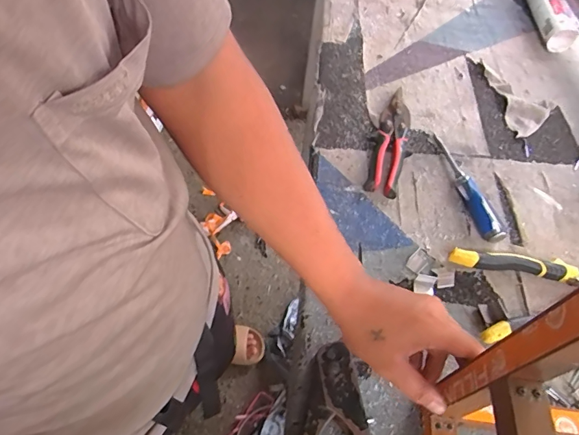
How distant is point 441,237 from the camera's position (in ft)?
1.840

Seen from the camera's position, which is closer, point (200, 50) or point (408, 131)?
point (200, 50)

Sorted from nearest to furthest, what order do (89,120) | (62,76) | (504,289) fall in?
(62,76) < (89,120) < (504,289)

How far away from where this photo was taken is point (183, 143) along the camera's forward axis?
0.347 m

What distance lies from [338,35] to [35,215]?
0.742 metres

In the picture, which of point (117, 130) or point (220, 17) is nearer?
point (117, 130)

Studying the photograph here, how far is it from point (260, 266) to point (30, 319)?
121.4cm

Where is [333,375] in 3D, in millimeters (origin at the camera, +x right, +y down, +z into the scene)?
(44, 157, 419)

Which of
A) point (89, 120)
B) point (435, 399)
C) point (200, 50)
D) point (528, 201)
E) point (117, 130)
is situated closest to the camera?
point (89, 120)

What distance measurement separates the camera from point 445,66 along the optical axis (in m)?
0.787

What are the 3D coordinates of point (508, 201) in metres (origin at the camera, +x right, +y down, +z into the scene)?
(0.311, -0.023, 0.609)

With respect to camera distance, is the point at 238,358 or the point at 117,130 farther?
the point at 238,358

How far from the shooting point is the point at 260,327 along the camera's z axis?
4.246 feet

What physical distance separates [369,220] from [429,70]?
14.42 inches

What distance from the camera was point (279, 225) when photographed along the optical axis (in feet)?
1.184

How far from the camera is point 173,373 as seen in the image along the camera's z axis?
1.032 ft

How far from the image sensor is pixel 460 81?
0.768m

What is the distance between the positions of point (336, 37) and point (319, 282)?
59.1 centimetres

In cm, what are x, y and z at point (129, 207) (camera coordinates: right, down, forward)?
(-9.3, -0.6, 24.0)

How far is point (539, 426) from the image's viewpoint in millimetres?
273

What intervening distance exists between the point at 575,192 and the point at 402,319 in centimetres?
43.9

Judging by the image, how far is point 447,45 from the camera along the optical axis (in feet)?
2.705

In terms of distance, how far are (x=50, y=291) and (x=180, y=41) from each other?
173mm
